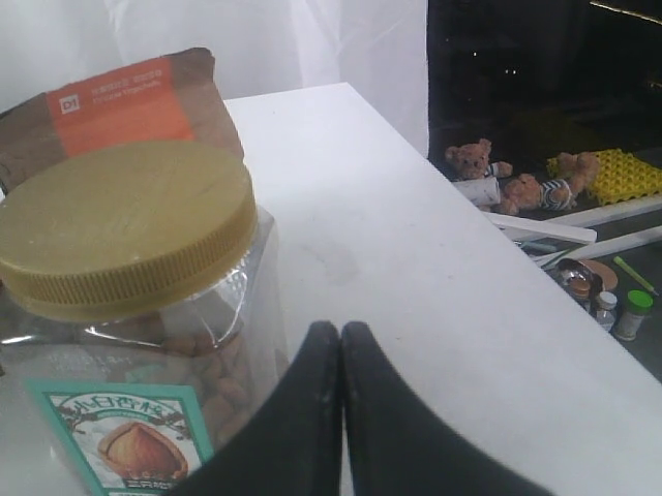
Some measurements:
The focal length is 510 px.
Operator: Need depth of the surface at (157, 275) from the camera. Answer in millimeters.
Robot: 161 millimeters.
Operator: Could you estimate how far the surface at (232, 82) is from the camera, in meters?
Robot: 0.779 meters.
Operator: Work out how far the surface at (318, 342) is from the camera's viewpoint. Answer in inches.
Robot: 4.1 inches.
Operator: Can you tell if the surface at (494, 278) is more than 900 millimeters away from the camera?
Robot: No.
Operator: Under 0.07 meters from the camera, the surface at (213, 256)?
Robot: No.
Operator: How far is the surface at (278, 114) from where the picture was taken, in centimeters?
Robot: 66.5 centimeters.
